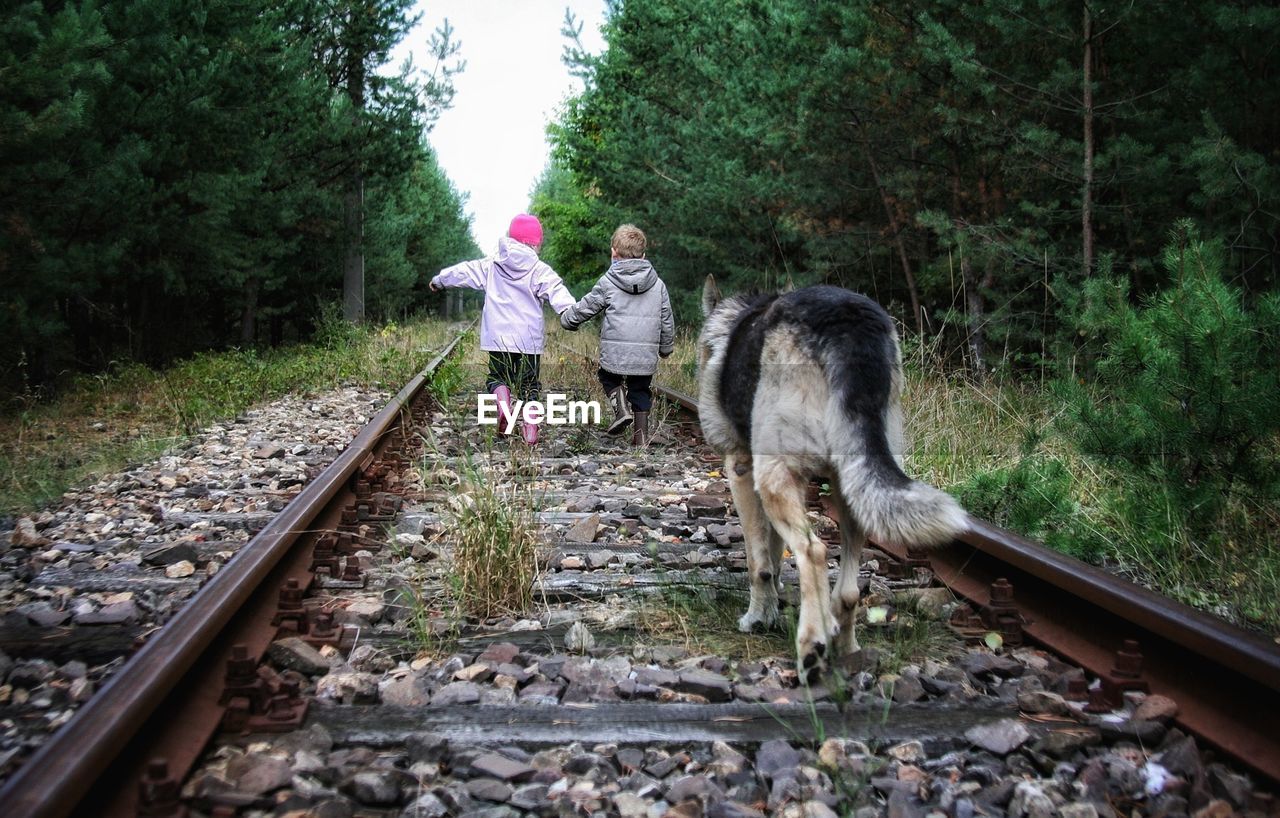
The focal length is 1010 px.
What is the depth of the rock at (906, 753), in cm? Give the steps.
Edges: (886, 752), (925, 752)
Actual span ≈ 10.4 cm
Span in the image = 925 - 886 = 39 px
Distance = focal length * actual span / span in the image = 1010 * 10.4 / 39 = 269.3 cm
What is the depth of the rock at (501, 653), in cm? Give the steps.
Edges: (478, 656), (520, 653)
Actual span ≈ 14.0 cm
Span in the image = sqrt((520 - 478)^2 + (656 - 653)^2) = 42 px
Distance = focal length * actual span / span in the image = 1010 * 14.0 / 42 = 336.7 cm
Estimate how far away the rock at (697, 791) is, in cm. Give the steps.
Edges: (664, 796), (720, 790)
Actual span ≈ 13.7 cm
Span in the image = sqrt((720 - 664)^2 + (796 - 790)^2) = 56 px
Distance = focal length * actual span / span in the image = 1010 * 13.7 / 56 = 247.1 cm
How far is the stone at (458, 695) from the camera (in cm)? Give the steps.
Edges: (430, 698), (481, 694)
Actual span ≈ 15.1 cm
Span in the image = sqrt((481 - 430)^2 + (698 - 694)^2) = 51 px
Distance = focal length * actual span / span in the image = 1010 * 15.1 / 51 = 299.0 cm
